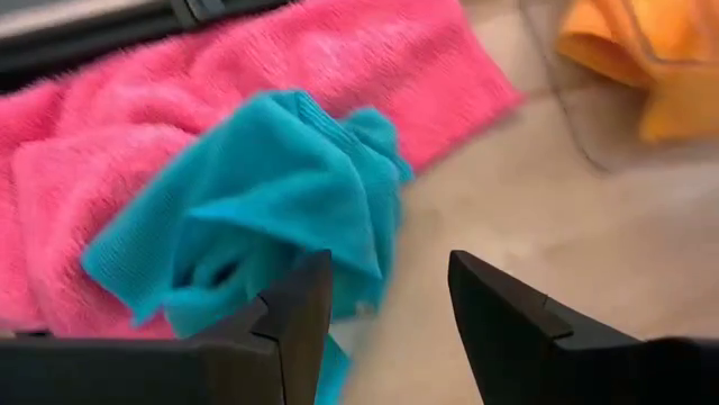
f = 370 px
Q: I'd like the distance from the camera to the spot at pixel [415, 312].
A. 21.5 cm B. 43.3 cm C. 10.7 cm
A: A. 21.5 cm
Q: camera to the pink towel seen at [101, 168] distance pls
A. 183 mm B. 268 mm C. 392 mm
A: A. 183 mm
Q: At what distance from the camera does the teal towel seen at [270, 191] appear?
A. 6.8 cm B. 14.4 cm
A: B. 14.4 cm
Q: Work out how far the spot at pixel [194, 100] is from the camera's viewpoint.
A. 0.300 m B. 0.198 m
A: B. 0.198 m
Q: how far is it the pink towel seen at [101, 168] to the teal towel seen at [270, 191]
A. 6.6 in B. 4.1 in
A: B. 4.1 in
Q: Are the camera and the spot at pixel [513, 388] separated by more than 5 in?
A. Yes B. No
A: B. No
